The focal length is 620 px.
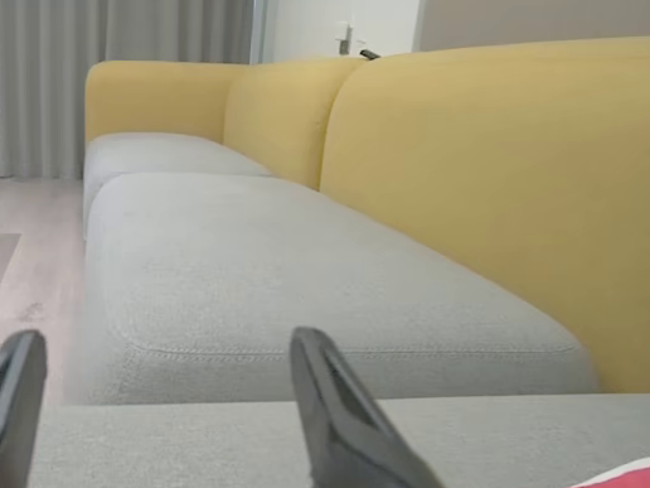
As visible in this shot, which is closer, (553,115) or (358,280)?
(358,280)

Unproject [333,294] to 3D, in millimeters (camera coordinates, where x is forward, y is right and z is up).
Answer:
(741, 8, -59)

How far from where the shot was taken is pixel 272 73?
7.227ft

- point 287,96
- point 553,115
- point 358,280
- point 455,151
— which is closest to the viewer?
point 358,280

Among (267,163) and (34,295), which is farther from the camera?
(267,163)

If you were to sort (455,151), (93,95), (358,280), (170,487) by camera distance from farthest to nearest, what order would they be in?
(93,95) → (455,151) → (358,280) → (170,487)

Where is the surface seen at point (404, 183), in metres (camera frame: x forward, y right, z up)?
(1.301, 0.148, 0.116)

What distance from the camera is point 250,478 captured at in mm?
326

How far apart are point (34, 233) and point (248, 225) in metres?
1.551

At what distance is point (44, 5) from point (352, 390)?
3719mm

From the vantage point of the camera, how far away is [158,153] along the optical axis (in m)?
1.942

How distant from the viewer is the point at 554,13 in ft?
4.728

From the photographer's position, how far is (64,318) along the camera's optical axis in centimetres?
145.2

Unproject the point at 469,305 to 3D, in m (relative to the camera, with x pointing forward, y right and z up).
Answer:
(0.781, 0.163, -0.074)

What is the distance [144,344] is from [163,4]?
3.286 m

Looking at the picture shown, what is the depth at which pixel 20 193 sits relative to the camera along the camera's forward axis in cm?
290.9

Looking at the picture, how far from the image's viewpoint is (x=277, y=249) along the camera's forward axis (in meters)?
0.885

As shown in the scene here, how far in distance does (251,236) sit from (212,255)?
0.123 m

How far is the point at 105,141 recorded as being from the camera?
2359 mm

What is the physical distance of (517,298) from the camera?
34.46 inches

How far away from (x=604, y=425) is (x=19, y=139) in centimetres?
350.0

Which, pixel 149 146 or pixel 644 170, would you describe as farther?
pixel 149 146

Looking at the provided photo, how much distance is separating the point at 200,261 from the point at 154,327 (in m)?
0.193
